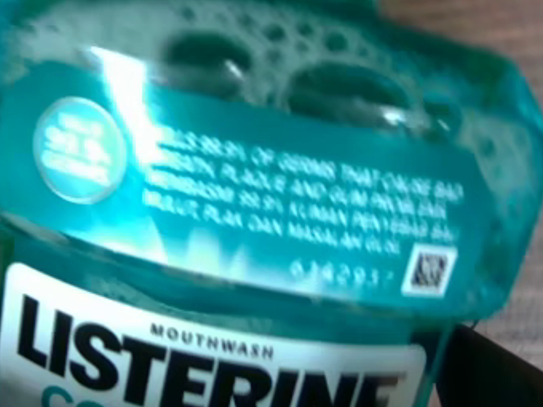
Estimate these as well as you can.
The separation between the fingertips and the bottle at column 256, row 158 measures 4.8 centimetres.
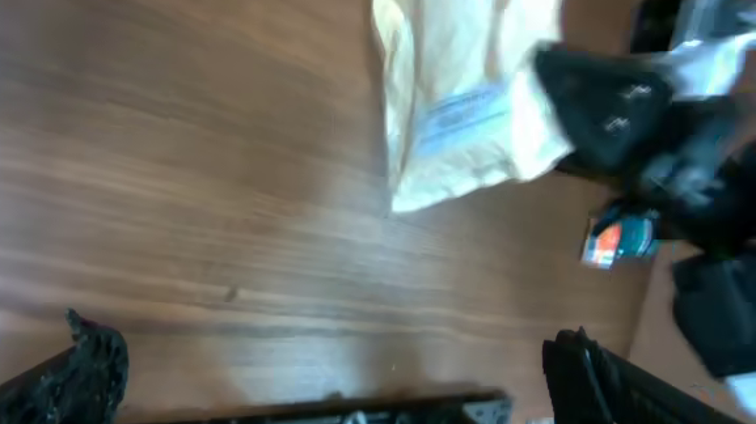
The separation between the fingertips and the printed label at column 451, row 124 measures 21.7 centimetres.
